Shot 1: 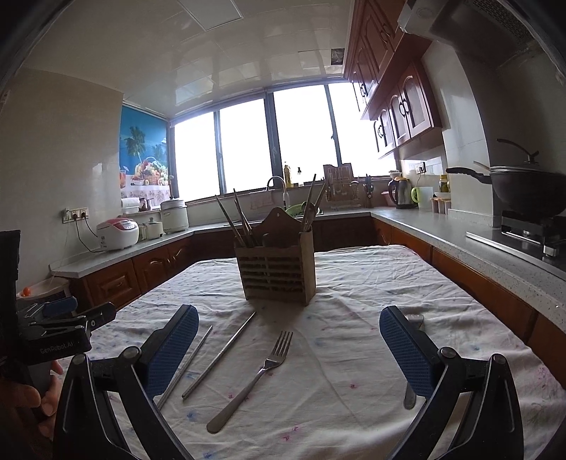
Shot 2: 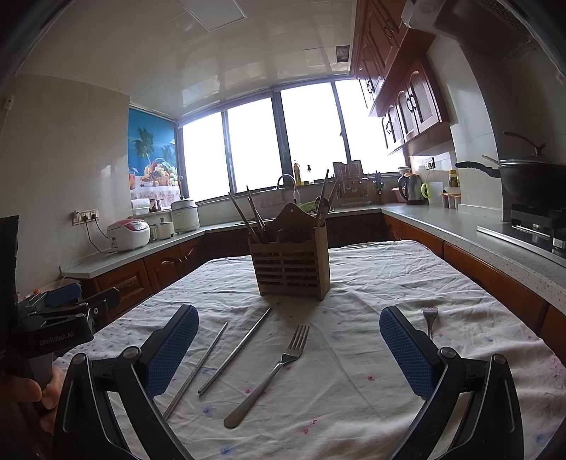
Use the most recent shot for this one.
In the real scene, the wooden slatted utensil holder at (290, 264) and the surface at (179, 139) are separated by two hundred seventy-seven centimetres, point to point.
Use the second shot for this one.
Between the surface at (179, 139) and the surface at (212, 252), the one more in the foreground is the surface at (212, 252).
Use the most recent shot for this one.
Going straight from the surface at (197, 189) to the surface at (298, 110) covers one hundred fifty-four centimetres.
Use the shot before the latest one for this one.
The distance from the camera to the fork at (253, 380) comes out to twenty-two centimetres.
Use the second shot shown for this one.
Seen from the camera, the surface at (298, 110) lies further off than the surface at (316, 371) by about one hundred eighty-nine centimetres.
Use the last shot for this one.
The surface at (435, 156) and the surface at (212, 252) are two hundred three centimetres apart.
